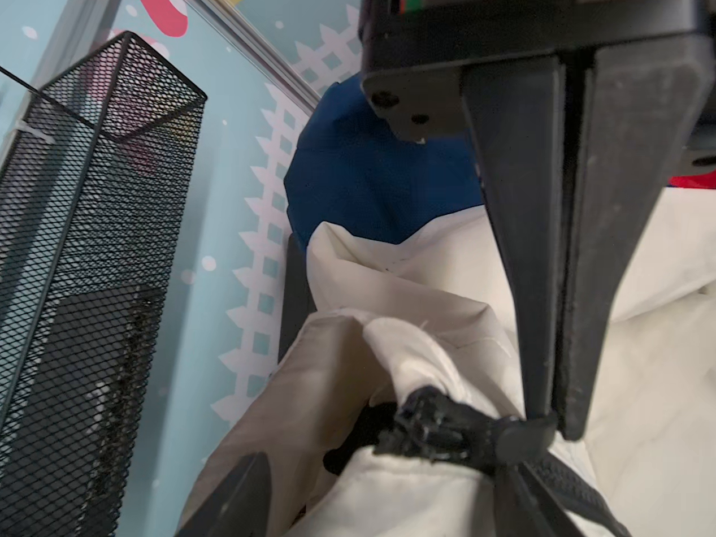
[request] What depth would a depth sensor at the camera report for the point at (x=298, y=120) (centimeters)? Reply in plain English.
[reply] Roughly 79.4 cm from the viewpoint.
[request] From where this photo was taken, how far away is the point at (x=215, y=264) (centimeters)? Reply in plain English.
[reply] That's 57.2 cm.
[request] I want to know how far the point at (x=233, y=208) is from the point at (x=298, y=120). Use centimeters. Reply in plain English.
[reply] It comes to 27.6 cm.
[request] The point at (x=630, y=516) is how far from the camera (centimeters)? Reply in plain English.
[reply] Maybe 26.0 cm.
